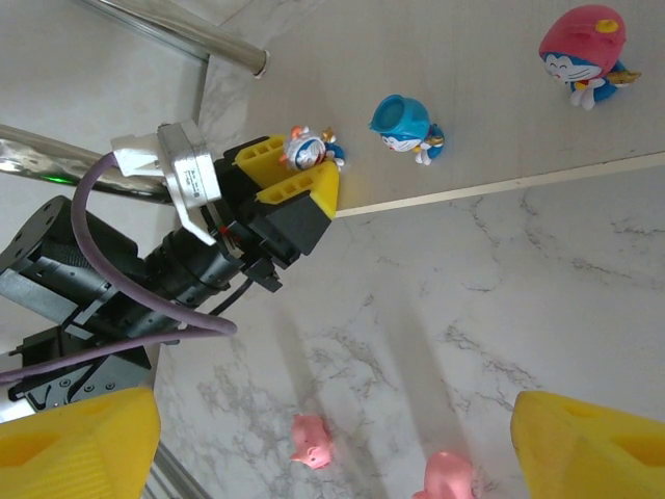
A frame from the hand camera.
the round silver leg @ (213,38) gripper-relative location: 11.9 cm to the left, 9.6 cm up and 37.1 cm forward
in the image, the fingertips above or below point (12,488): above
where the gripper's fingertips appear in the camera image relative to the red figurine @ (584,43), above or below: below
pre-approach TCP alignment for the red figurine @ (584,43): 9.4 cm to the right and 8.0 cm up
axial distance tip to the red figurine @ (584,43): 10.5 cm
